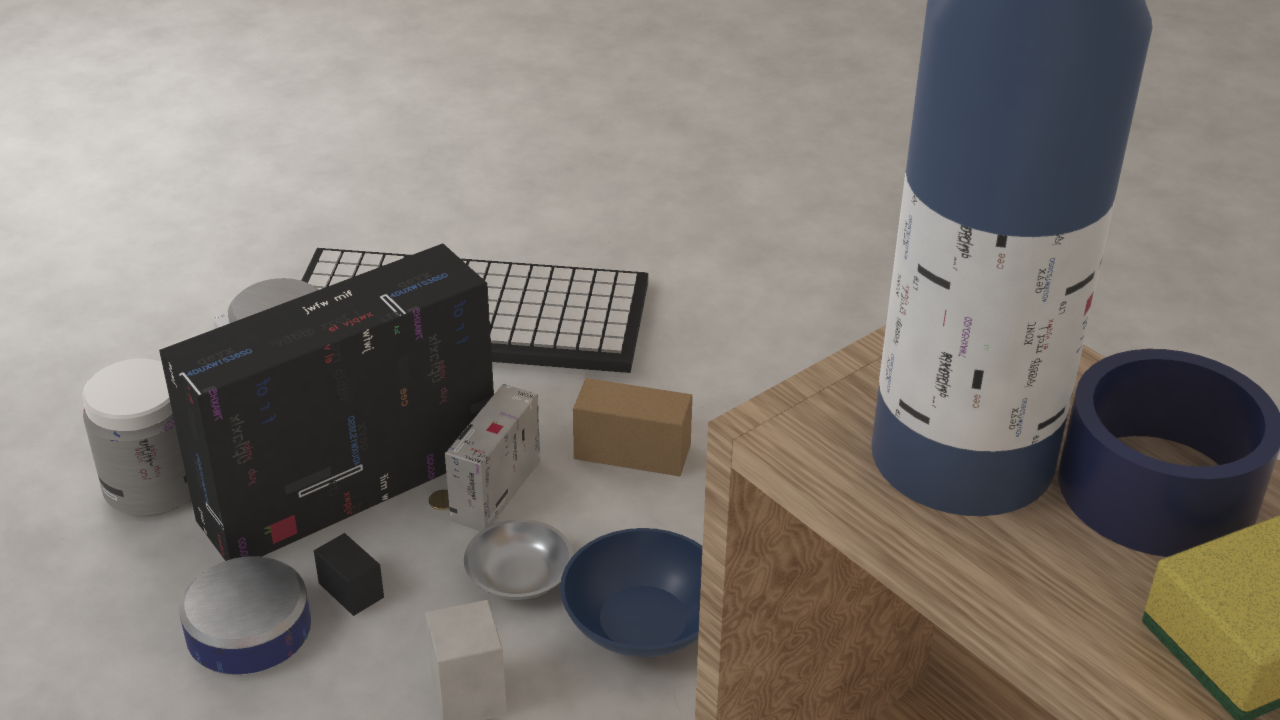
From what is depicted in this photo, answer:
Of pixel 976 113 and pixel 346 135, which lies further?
pixel 346 135

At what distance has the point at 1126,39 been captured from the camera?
63.1 centimetres

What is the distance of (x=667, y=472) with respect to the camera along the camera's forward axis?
4.191ft

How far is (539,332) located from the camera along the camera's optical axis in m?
1.392

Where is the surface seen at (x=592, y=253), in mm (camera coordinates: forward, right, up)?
(1515, -43, 97)

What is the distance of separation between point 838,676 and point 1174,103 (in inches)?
38.22

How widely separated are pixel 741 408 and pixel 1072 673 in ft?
0.704

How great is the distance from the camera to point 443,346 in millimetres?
1206

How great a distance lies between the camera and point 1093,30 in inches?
24.54

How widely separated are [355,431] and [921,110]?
63.0cm

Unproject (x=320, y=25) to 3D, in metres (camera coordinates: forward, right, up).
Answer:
(1.865, -0.359, 0.376)

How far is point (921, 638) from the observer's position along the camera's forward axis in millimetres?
1062

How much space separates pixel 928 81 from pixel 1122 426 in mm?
235

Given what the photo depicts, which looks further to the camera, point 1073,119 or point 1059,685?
point 1059,685

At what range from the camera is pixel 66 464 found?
1.283 metres

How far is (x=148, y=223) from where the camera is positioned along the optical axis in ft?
5.075

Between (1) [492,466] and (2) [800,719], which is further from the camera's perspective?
(1) [492,466]
